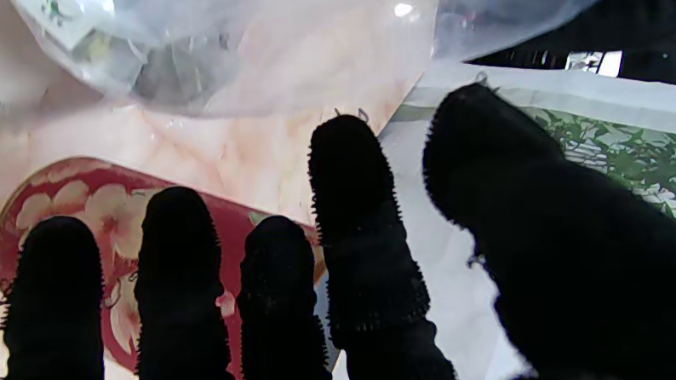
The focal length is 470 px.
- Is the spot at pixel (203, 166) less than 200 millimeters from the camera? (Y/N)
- N
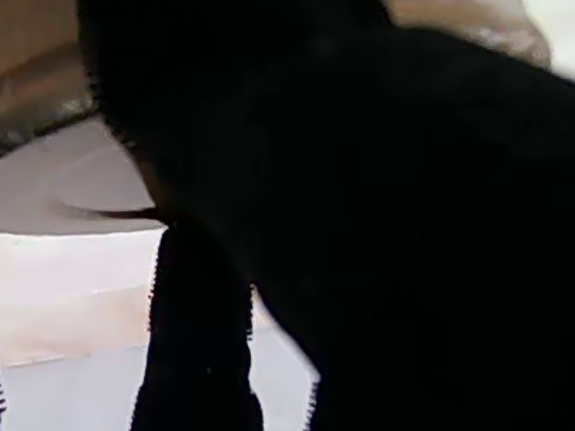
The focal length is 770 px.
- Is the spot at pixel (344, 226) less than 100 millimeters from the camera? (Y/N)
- Y
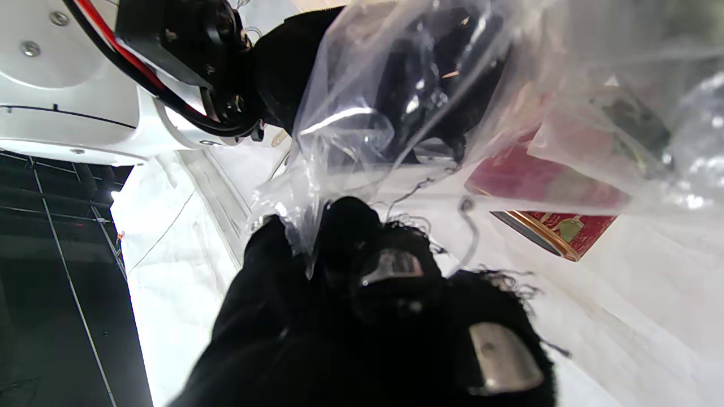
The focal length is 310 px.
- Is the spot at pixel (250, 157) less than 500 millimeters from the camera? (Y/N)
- N
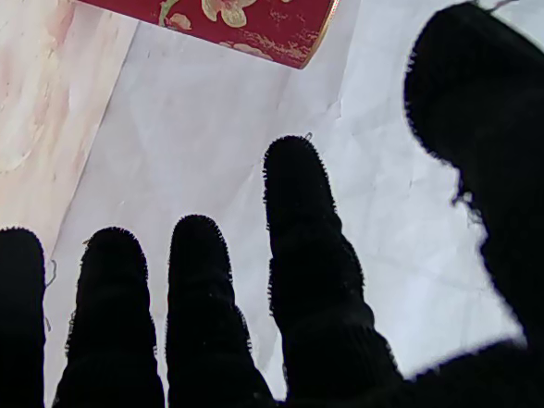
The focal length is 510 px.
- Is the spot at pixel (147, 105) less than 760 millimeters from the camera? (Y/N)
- Y
